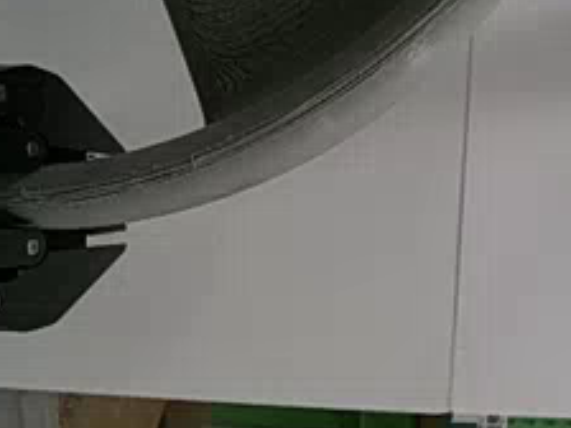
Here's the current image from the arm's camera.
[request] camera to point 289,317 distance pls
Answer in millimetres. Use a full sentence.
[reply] The range from the camera to point 289,317 is 409 millimetres.
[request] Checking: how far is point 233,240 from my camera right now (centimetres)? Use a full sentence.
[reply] From where the picture was taken, point 233,240 is about 40.4 centimetres away.
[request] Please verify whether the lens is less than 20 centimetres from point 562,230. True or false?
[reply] false
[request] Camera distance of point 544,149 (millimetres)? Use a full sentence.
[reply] Looking through the camera, point 544,149 is about 360 millimetres away.
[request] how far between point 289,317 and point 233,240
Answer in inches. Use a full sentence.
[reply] The estimated distance from point 233,240 to point 289,317 is 2.7 inches.
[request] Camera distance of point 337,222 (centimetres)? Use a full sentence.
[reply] The distance from the camera to point 337,222 is 39.0 centimetres.
